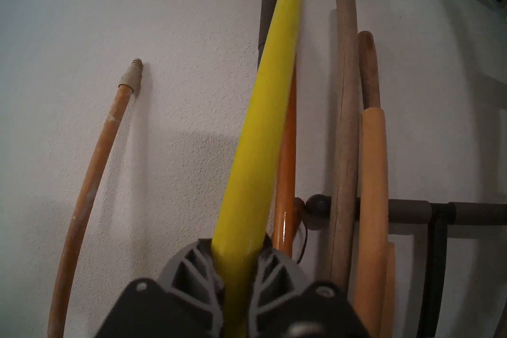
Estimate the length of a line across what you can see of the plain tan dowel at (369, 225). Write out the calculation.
Real size ≈ 3.1 cm
Opposite edges: (359, 225), (388, 226)
Size in pixels = sqrt((388 - 359)^2 + (226 - 225)^2) = 29 px
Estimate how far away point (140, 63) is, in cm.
41.6
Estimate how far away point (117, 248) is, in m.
0.379
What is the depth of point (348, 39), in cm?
30.9
